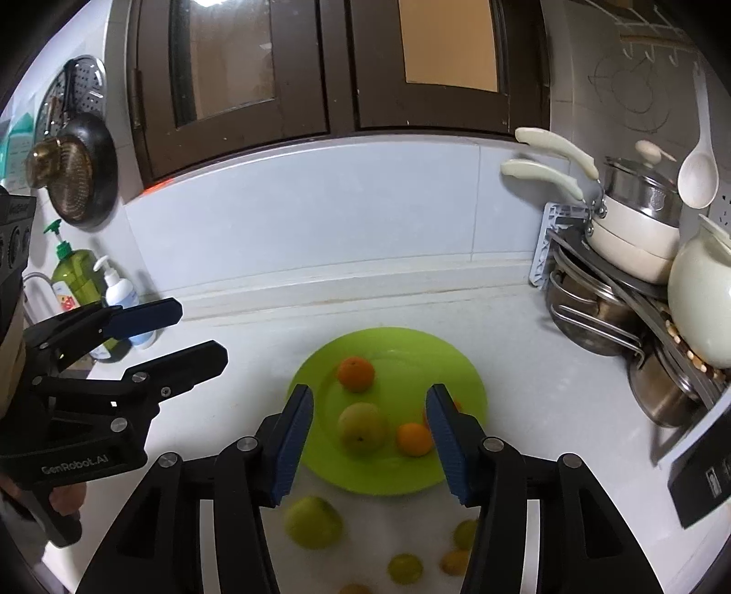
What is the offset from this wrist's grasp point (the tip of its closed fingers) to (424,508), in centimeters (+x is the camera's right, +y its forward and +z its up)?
(4.9, 8.2, -14.3)

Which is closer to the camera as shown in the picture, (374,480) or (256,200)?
(374,480)

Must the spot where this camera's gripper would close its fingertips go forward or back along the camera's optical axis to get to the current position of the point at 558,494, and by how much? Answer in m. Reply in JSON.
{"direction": "back", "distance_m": 0.077}

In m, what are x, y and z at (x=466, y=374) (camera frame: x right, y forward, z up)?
(0.112, 0.310, -0.072)

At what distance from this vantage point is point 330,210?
0.39 metres

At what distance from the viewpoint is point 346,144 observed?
33.4 cm

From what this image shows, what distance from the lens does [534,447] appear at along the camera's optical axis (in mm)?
242

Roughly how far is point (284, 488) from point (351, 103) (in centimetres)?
46.3

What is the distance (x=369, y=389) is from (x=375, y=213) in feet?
0.82

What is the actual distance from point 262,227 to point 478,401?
1.243 feet

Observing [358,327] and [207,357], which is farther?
[358,327]

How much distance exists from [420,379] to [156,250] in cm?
48.3

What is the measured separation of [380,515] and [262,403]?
193 millimetres

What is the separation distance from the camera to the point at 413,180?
0.37 m

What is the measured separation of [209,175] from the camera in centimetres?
32.8

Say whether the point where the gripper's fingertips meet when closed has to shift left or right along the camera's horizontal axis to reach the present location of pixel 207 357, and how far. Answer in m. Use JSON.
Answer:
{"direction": "left", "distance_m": 0.079}

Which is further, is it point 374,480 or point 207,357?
point 374,480

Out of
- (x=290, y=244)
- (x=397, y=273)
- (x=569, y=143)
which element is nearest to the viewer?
(x=569, y=143)

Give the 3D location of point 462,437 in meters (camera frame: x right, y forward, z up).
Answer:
(0.031, 0.083, -0.041)

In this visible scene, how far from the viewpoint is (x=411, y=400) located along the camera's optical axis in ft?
1.00

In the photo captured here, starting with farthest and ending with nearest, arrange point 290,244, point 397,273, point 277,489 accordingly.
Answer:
point 397,273, point 290,244, point 277,489

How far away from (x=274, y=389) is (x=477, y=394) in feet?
0.80

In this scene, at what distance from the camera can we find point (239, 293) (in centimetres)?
44.2

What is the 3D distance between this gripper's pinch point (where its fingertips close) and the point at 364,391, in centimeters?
19.7

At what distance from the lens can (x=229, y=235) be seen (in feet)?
1.28

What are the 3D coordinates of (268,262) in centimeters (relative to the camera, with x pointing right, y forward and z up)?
(-16.4, 43.0, 8.2)

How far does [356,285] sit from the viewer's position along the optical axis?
0.46 m
